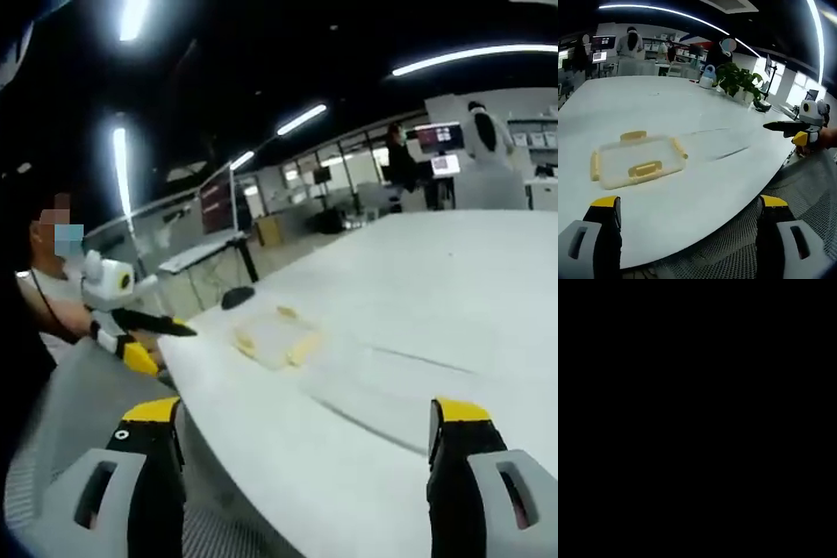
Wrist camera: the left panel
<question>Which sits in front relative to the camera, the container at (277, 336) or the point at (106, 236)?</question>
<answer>the container at (277, 336)</answer>
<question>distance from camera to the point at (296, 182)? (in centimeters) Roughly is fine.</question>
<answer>about 537 cm</answer>
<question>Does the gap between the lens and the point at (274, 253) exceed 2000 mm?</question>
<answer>yes</answer>
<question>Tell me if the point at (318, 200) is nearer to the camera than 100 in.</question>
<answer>no</answer>
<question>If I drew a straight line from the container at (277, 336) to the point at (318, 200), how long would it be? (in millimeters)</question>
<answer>about 5100 mm</answer>
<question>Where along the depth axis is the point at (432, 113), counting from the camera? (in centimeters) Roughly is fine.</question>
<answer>about 358 cm</answer>
